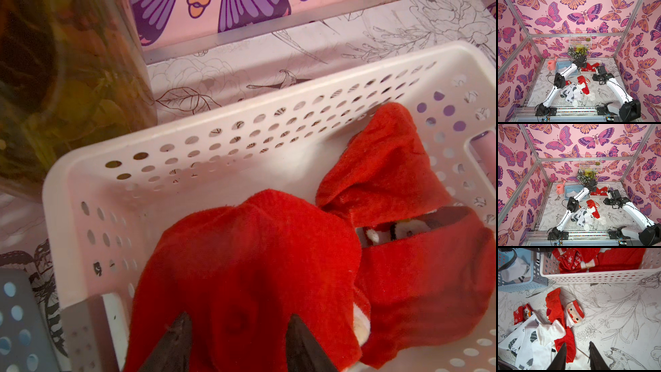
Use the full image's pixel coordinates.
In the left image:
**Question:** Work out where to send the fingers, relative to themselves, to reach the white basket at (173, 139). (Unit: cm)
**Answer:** Left 3.6 cm, up 5.9 cm, forward 6.2 cm.

